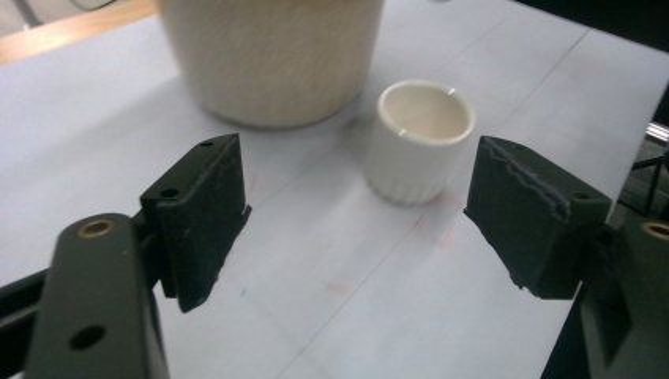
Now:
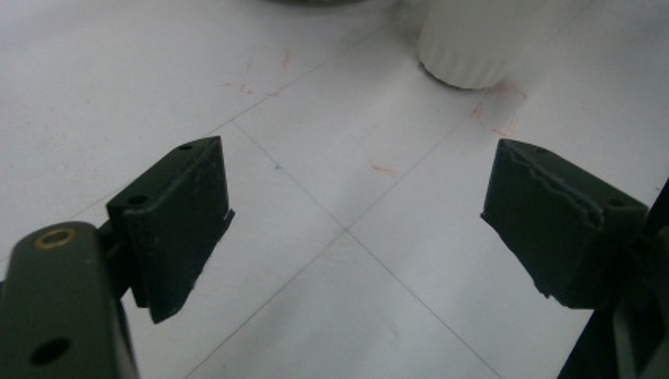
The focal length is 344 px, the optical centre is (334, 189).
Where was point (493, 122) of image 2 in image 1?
[433, 232]
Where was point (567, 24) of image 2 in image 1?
[496, 131]
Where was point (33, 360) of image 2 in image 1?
on the gripper
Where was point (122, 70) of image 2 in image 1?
[107, 204]
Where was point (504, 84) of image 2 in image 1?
[442, 194]
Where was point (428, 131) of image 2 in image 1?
[376, 246]
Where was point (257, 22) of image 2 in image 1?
hidden
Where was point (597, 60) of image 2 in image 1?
hidden
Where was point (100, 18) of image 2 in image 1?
[90, 154]
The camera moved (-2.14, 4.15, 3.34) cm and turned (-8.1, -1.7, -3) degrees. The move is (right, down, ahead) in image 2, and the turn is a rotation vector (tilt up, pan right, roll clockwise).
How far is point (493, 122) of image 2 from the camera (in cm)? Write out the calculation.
In image 1: (433, 232)
Lens distortion: small
Without the rotation = (433, 232) rotated by (8.1, 1.7, 3) degrees = (442, 189)
Shift in y = 189 − 122 = 67 px
Pixels from centre = 189 − 189 = 0 px
Depth = (focal length × move down − pixels from centre × move ahead) / shift = (344 × 4.15 − 0 × 3.34) / 67 = (1427.6 − 0) / 67 = 1427.6 / 67 = 21.3 cm
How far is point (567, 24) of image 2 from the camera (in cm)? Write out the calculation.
In image 1: (496, 131)
Lens distortion: small
Without the rotation = (496, 131) rotated by (8.1, 1.7, 3) degrees = (519, 88)
Shift in y = 88 − 24 = 64 px
Pixels from centre = 88 − 189 = -101 px
Depth = (focal length × move down − pixels from centre × move ahead) / shift = (344 × 4.15 − (-101) × 3.34) / 64 = (1427.6 − (-337.34)) / 64 = 1764.94 / 64 = 27.6 cm
